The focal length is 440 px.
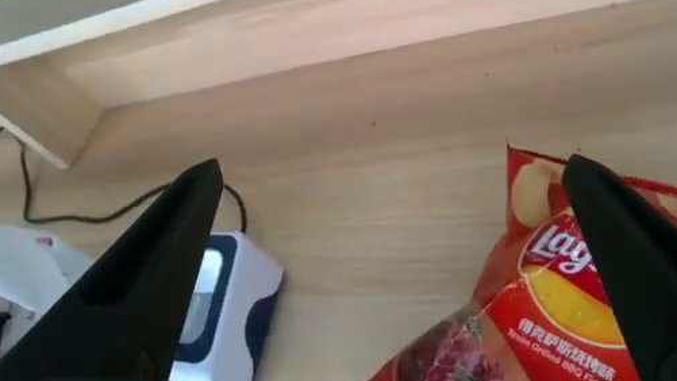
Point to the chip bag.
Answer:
[526, 339]

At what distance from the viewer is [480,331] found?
231 millimetres

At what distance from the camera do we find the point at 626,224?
0.292 feet

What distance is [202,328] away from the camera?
1.019ft

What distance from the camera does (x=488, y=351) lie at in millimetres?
225

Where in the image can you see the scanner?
(242, 312)

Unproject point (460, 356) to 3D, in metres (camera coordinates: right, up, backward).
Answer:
(0.065, -0.088, -0.229)

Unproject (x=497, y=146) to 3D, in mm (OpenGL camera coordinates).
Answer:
(133, 36, -359)

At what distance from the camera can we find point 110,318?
0.074 metres

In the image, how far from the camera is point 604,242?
0.320 feet

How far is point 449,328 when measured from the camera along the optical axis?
242mm

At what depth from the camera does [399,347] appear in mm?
305
